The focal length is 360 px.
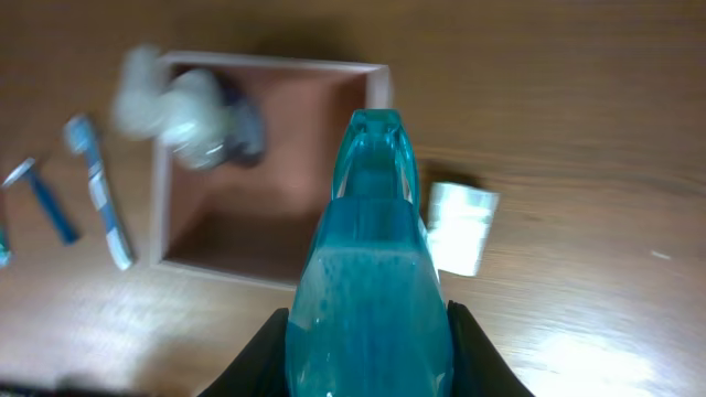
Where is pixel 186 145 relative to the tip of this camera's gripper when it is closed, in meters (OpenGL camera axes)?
(-0.133, 0.078, -0.196)

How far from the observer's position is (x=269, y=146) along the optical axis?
0.398 metres

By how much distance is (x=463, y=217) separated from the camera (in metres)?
0.343

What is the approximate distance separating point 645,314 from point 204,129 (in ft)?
1.466

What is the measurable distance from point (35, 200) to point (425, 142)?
0.501 m

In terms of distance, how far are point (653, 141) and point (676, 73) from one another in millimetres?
63

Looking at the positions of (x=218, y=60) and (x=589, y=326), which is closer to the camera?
(x=218, y=60)

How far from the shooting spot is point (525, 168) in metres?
0.355

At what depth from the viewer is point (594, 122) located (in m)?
0.340

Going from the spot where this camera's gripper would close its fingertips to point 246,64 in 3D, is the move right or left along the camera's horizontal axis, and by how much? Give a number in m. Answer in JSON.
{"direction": "left", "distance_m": 0.093}

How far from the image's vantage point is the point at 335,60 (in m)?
0.378

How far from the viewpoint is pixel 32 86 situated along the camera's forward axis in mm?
447

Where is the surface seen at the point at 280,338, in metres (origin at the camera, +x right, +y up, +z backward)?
(-0.015, -0.030, -0.076)

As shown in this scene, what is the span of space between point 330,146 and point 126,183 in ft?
0.860

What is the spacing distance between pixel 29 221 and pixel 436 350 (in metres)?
0.595

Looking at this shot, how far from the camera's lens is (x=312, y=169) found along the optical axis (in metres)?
0.391

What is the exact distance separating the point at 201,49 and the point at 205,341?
1.143 ft

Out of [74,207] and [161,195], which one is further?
[74,207]

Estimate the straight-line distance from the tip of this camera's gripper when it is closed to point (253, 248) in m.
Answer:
0.339

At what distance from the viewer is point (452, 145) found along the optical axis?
1.197ft

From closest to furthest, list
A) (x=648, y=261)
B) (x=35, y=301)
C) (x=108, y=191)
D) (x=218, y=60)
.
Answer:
(x=218, y=60) → (x=648, y=261) → (x=108, y=191) → (x=35, y=301)

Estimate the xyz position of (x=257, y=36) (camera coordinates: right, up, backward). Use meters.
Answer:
(-0.101, 0.176, -0.390)

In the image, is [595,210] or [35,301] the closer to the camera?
[595,210]

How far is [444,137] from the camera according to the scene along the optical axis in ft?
1.199

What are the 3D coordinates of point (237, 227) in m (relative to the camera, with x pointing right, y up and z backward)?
(-0.130, -0.035, -0.414)

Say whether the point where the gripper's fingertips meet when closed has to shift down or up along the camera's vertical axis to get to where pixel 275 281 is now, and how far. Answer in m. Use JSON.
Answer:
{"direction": "down", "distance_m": 0.039}

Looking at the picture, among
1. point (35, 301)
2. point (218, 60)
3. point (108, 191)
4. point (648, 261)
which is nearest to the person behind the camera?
point (218, 60)
